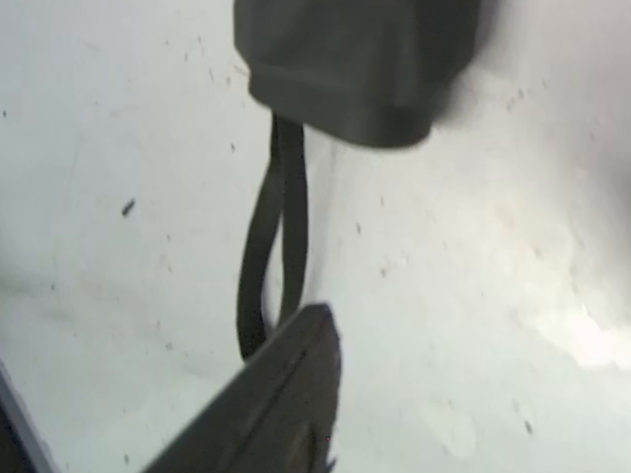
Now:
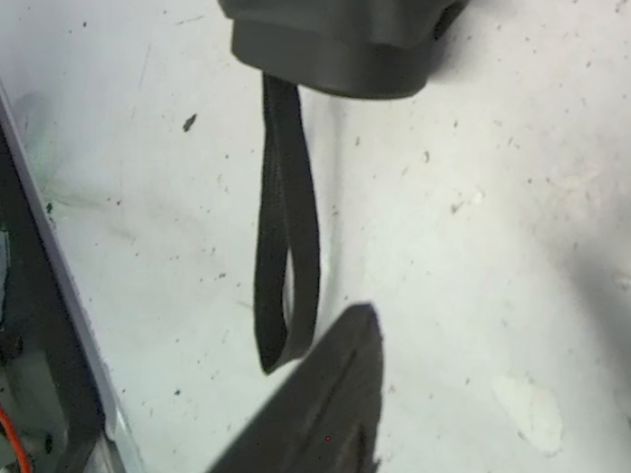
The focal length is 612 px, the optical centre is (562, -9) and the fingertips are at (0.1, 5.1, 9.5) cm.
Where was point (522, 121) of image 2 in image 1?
[437, 198]
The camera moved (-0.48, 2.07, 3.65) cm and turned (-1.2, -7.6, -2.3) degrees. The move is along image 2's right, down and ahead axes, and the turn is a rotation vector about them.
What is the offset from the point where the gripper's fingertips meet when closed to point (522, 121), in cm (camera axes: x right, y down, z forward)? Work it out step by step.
In image 1: (437, 198)
Lens distortion: small, but non-square pixels can throw off triangulation
Depth by eye ≈ 12.6 cm
Right of the camera ≈ -0.8 cm
Down from the camera ≈ 2.5 cm
Offset = (right, down, depth) - fingertips = (-0.8, 2.5, 12.6) - (0.1, 5.1, 9.5) = (-0.9, -2.6, 3.1) cm
Between the fingers? no
